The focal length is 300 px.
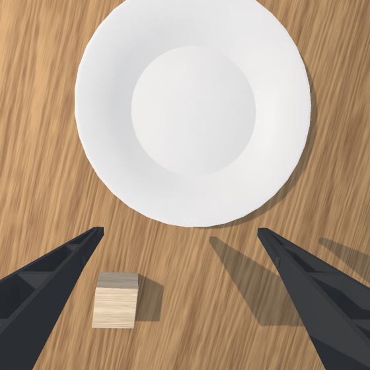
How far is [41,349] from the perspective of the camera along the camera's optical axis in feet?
0.286

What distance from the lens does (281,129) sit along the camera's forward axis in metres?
0.266

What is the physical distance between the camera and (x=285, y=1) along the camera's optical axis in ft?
0.880

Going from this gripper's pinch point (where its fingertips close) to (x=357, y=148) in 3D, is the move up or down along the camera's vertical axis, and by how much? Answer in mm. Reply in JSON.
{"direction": "up", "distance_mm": 60}

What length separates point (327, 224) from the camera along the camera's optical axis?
11.80 inches

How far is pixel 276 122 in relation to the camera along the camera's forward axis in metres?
0.267

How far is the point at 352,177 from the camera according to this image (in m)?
0.299

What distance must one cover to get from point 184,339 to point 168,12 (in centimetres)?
29.3

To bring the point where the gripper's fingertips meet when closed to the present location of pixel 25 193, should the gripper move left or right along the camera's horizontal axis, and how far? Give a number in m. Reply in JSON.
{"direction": "left", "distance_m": 0.131}

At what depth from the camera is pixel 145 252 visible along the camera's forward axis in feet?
0.888

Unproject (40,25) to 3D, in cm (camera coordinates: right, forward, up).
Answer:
(-11.6, 23.6, 12.8)

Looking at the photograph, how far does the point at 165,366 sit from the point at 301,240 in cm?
18.1

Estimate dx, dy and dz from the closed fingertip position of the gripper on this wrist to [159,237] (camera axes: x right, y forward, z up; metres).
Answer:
(-0.022, 0.121, -0.025)

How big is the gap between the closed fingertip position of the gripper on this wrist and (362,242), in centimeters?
24.8

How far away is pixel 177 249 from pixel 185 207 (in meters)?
0.046

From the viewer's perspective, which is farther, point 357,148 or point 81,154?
point 357,148

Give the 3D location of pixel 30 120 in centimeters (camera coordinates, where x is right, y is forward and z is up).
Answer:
(-12.7, 24.3, 5.3)

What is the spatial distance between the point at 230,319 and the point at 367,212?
7.00 inches

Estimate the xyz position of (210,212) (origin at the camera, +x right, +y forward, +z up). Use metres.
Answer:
(0.022, 0.257, -0.024)

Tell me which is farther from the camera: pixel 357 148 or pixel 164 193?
pixel 357 148

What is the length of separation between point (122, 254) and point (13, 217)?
0.317 feet

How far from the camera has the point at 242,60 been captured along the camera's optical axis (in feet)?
0.856

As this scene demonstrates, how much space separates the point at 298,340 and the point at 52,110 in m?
0.326

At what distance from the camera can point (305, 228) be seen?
11.66 inches
